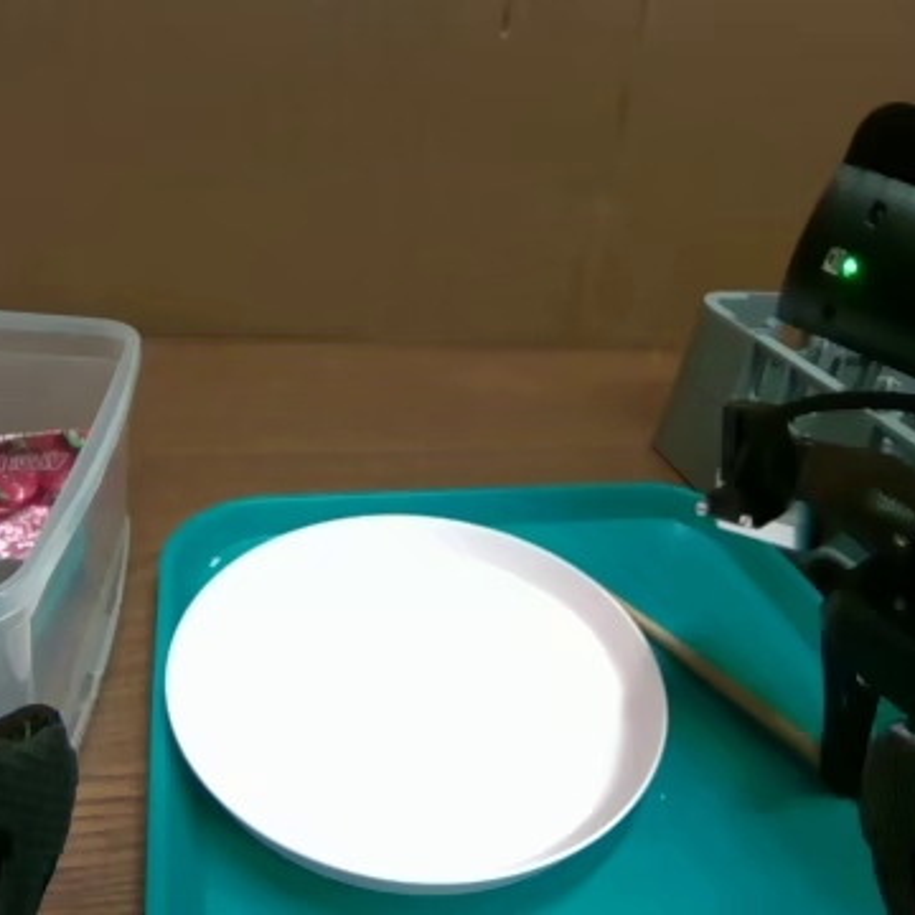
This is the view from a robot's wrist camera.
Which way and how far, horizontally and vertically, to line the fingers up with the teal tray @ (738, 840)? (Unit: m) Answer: right: 0.095 m; down: 0.176 m
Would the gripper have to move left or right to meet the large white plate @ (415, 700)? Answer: left
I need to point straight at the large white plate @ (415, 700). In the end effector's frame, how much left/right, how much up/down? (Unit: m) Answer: left: 0.021 m; down: 0.152 m
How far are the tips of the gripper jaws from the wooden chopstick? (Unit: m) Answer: 0.285 m
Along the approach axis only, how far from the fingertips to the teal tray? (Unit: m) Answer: 0.131 m
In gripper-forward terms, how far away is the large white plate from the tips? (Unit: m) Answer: 0.176 m
